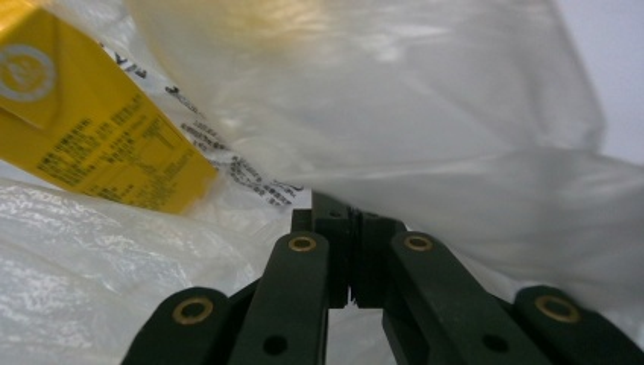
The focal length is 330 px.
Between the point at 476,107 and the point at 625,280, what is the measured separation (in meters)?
0.100

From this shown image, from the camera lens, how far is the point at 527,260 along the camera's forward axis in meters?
0.134

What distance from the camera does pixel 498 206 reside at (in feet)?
0.490

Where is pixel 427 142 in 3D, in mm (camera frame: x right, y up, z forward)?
(55, 21, 172)

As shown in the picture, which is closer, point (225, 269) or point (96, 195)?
point (96, 195)

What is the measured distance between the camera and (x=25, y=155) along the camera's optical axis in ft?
0.307

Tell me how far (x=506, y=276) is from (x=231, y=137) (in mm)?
147

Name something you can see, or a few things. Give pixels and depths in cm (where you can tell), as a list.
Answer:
- film (456, 114)
- yellow box (99, 137): 10.8 cm

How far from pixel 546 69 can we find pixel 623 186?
0.081 meters

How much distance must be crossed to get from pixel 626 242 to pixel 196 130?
7.95 inches

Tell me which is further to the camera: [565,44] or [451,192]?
[565,44]

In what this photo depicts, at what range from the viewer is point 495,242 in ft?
0.462

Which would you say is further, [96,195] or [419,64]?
[419,64]

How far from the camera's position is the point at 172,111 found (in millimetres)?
188

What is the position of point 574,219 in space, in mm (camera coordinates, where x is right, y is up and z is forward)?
(106, -16, 137)

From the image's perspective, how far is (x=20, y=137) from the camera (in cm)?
9.0

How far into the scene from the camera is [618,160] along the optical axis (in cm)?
16.1

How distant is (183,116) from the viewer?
0.188 metres
